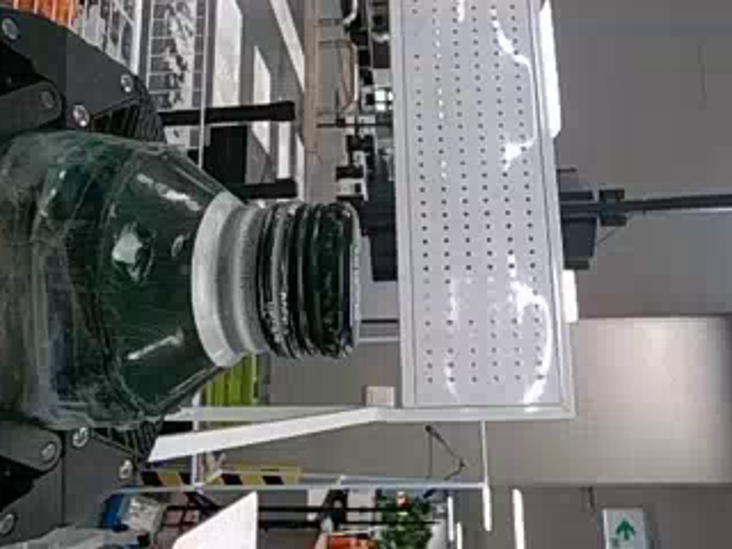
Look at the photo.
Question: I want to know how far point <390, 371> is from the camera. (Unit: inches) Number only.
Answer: 84.5

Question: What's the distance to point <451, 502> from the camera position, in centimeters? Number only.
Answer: 253.8

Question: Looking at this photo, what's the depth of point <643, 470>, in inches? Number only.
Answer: 79.5

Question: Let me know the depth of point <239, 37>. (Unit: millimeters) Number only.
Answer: 3952

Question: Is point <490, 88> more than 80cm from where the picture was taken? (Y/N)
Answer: N.

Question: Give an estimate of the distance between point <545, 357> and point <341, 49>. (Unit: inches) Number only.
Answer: 318.4

